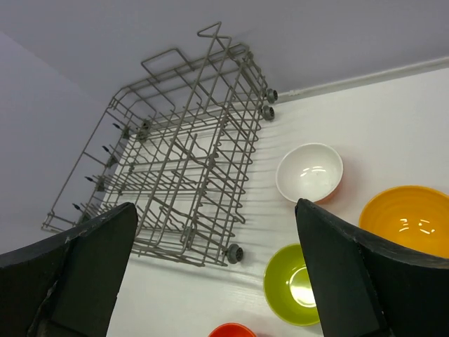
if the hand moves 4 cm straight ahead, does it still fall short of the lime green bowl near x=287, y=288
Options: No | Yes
Yes
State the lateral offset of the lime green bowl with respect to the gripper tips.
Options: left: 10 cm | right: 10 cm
right: 10 cm
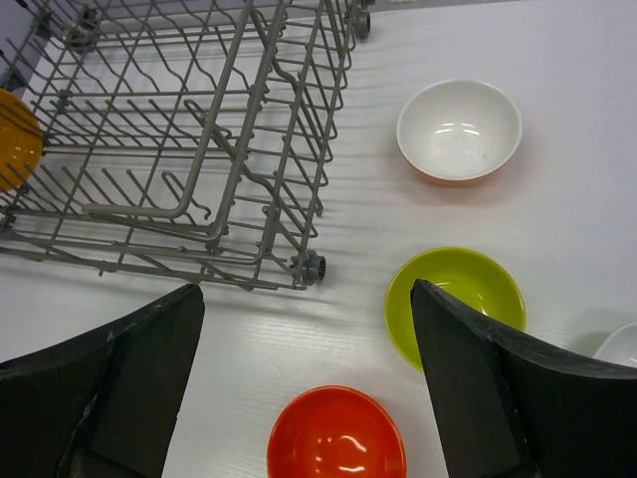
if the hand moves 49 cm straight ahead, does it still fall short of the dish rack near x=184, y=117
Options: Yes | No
No
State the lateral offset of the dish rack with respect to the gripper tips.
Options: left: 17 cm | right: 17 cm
left: 17 cm
